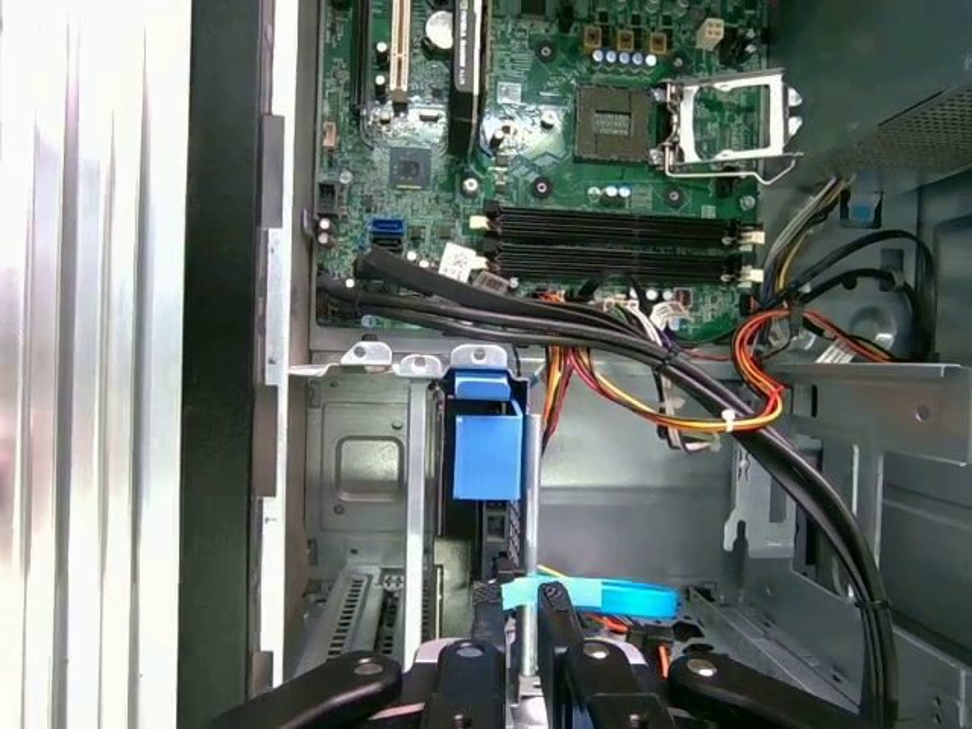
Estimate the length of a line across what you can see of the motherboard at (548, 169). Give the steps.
Real size ~ 23.0 cm
Endpoints: (316, 169), (737, 169)
Size in the image = 737 - 316 = 421 px
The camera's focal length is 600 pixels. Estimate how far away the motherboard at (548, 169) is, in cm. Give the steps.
Distance = focal length * real size / size in the image = 600 * 23.0 / 421 = 32.8 cm
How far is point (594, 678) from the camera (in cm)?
10.0
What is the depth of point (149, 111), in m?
0.323
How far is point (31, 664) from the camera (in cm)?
32.4
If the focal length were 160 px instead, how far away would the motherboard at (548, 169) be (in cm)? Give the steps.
Distance = focal length * real size / size in the image = 160 * 23.0 / 421 = 8.7 cm
